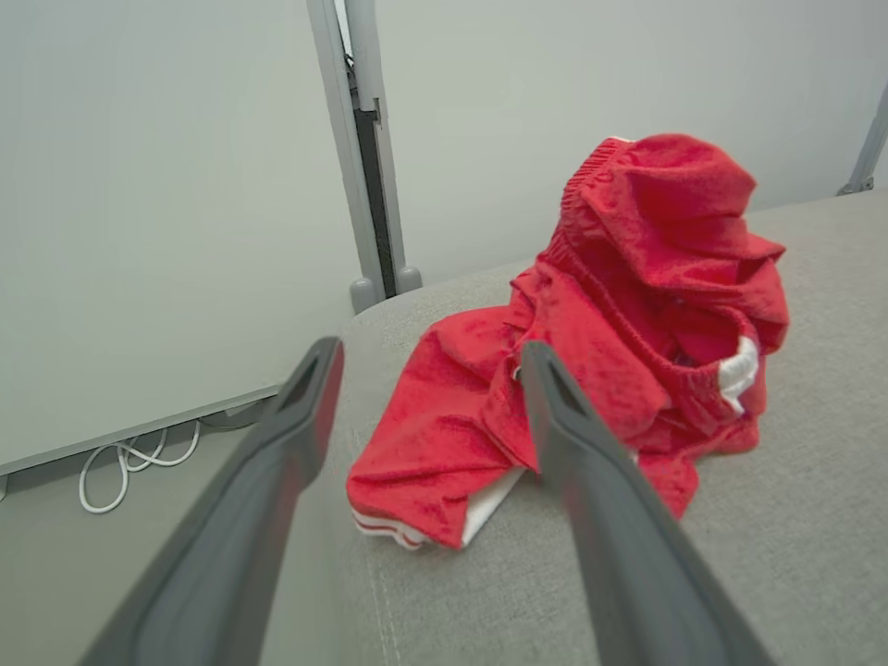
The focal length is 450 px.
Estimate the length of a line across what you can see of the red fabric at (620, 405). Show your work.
Real size: about 13.4 cm
Edge pixels: (509, 303), (697, 476)
Size in pixels = sqrt((697 - 509)^2 + (476 - 303)^2) = 255 px
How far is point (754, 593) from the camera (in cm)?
19.6
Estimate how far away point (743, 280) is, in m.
0.210
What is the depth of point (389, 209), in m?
0.685
